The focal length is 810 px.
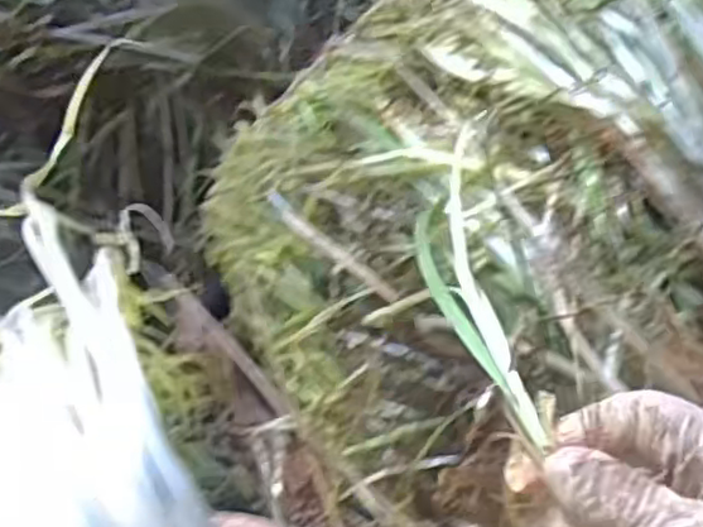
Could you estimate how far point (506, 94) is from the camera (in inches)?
21.41

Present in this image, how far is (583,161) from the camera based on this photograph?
488 mm

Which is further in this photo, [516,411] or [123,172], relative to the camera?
[123,172]

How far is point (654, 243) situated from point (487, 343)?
0.200 m

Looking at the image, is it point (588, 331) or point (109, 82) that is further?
point (109, 82)

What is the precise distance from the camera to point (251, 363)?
0.636m

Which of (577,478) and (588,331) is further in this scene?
(588,331)

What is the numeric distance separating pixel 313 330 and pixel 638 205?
0.231 metres

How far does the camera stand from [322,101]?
2.323 ft

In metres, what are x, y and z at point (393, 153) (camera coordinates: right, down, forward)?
(0.029, -0.075, 0.560)

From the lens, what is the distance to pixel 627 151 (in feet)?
1.522

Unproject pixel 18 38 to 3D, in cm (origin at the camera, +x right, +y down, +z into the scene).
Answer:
(-34.8, -23.5, 88.3)

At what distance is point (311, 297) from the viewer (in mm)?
574

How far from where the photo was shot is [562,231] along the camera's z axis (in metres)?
0.476

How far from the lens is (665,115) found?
0.471 m

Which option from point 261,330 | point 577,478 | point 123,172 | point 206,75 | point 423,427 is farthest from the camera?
point 206,75

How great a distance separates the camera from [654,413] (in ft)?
0.868

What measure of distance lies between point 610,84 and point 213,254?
37.3cm

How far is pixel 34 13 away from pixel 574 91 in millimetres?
644

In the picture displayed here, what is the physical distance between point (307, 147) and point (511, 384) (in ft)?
1.262

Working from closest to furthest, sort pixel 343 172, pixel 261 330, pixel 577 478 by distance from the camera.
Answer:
pixel 577 478 → pixel 343 172 → pixel 261 330

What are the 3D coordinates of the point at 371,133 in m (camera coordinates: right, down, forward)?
(0.016, -0.096, 0.609)

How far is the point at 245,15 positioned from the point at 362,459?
77.2cm
